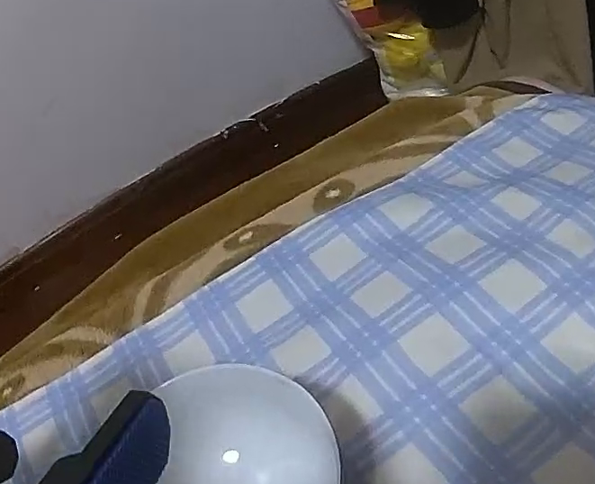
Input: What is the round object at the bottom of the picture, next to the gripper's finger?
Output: It looks like a smooth, shiny white bowl.
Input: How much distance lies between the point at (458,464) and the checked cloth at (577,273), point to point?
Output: ~13.4 cm
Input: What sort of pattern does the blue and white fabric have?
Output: A checked, plaid-like pattern
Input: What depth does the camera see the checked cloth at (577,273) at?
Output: ~28.9 cm
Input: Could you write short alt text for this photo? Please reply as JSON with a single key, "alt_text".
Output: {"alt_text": "A robot gripper beside a white bowl on a blue and white checked cloth, with a brown patterned blanket and a pale wall behind."}
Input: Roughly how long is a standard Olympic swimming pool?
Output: An Olympic swimming pool is 50 metres long.
